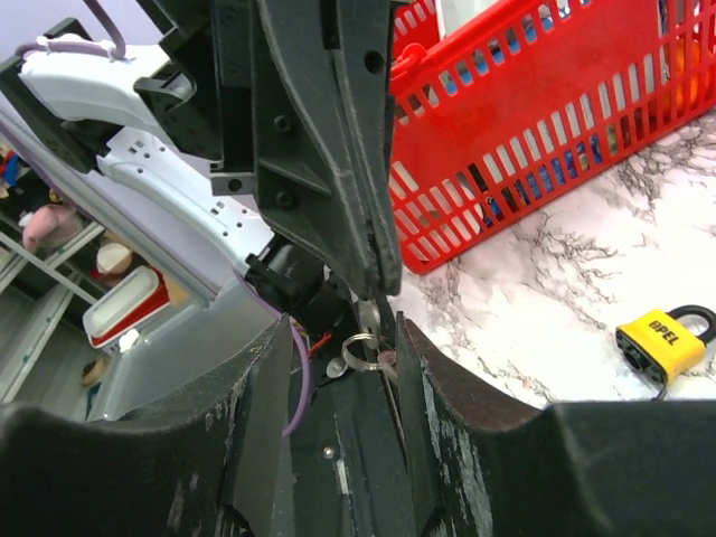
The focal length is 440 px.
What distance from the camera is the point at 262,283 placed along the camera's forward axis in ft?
1.614

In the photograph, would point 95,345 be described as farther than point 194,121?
Yes

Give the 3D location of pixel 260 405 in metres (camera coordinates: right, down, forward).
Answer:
(-0.022, 0.029, 0.095)

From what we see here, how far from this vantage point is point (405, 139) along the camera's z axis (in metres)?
0.417

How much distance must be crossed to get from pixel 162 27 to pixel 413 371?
0.252 metres

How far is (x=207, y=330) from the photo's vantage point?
77.8cm

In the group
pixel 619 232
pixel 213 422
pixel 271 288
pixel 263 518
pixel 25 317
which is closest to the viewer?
pixel 213 422

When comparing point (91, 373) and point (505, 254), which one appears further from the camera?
point (91, 373)

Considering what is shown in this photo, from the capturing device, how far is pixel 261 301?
51.1 centimetres

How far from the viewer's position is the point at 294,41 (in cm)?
14.4

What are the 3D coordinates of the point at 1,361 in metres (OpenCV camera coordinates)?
(-1.812, 0.459, 2.189)

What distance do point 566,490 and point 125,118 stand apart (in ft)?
1.330

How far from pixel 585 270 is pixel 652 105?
0.614 ft

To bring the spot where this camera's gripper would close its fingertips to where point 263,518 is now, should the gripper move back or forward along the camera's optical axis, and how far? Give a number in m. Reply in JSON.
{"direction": "back", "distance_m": 0.050}

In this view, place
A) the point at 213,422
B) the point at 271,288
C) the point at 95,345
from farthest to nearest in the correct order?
1. the point at 95,345
2. the point at 271,288
3. the point at 213,422

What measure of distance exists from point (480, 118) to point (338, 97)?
305mm

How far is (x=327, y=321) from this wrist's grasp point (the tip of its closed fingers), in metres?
0.410

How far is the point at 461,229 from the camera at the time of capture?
510mm

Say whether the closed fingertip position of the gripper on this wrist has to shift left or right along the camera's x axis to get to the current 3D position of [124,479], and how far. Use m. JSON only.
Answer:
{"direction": "left", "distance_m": 0.020}

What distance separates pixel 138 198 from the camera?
0.718 metres

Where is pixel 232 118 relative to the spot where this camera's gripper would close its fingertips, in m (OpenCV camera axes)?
(-0.048, -0.084, 0.036)

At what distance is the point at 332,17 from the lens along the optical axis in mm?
150

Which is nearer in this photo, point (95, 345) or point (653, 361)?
point (653, 361)

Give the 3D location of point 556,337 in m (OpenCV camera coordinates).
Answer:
(0.175, 0.060, 0.392)

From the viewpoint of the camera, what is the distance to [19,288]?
8.488 ft

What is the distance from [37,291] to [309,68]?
3148 millimetres

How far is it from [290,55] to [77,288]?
273.2cm
